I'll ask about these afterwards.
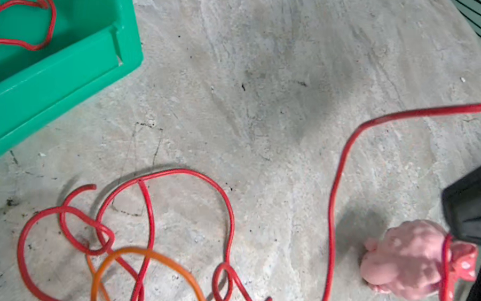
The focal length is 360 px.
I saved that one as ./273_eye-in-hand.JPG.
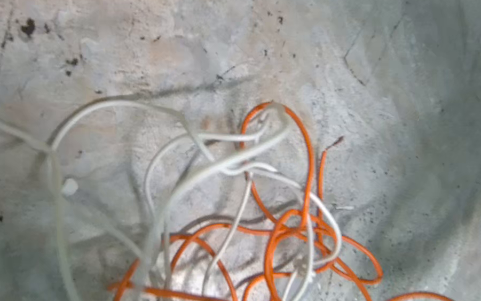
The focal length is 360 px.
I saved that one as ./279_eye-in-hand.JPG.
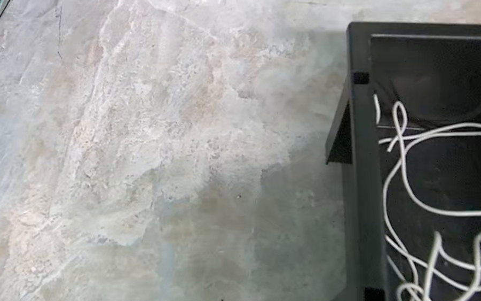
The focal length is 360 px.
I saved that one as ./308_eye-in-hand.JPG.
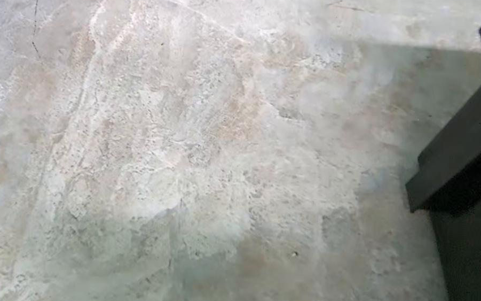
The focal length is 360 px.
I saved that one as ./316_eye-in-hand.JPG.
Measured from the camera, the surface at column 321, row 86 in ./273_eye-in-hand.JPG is 32 cm away.
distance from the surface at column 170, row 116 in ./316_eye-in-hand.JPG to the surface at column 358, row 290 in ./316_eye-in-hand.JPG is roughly 12 cm
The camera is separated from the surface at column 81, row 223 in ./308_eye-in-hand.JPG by 23 cm.
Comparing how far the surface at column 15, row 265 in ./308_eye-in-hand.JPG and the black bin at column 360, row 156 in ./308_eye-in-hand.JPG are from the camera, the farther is the surface at column 15, row 265 in ./308_eye-in-hand.JPG.
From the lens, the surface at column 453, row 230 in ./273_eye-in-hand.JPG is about 14 cm away.
